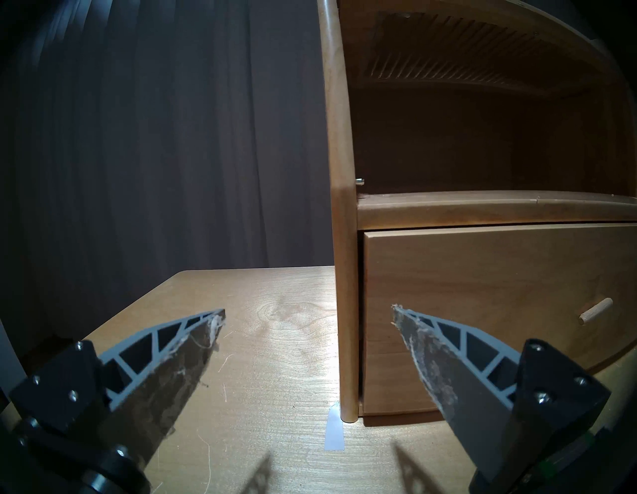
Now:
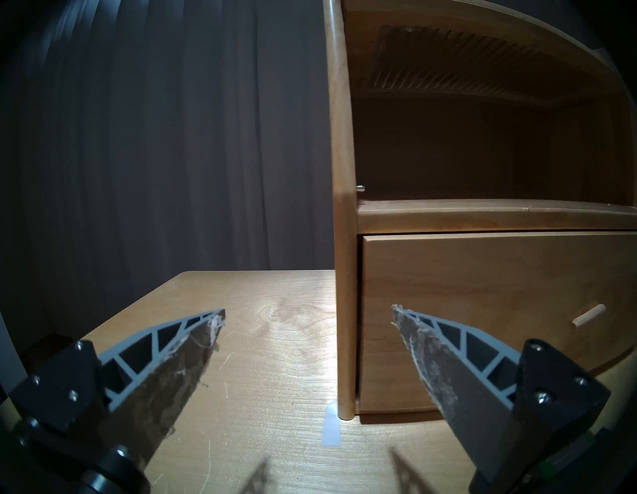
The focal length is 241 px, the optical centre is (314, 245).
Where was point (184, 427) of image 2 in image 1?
[183, 433]
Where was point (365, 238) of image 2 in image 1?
[366, 235]
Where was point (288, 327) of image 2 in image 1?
[288, 326]
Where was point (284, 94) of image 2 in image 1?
[278, 89]
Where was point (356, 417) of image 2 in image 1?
[360, 420]
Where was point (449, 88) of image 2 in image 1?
[447, 78]
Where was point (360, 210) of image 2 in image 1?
[360, 205]
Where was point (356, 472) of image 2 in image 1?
[361, 477]
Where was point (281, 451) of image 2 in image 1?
[283, 457]
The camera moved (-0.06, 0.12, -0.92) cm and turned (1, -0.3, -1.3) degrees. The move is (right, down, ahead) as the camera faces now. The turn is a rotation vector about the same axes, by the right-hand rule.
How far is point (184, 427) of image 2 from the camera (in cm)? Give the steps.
Match in image 1: (183, 433)
Lens distortion: too large to triangulate
Depth by eye: about 17.8 cm
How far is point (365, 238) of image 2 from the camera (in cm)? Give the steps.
Match in image 1: (366, 235)
Lens distortion: small
With the camera's turn undone = (366, 235) rotated by (-1, 0.3, 1.3) degrees = (367, 240)
Disparity in x = 367 - 365 = 2 px, too small to triangulate
Depth by eye: about 14.4 cm
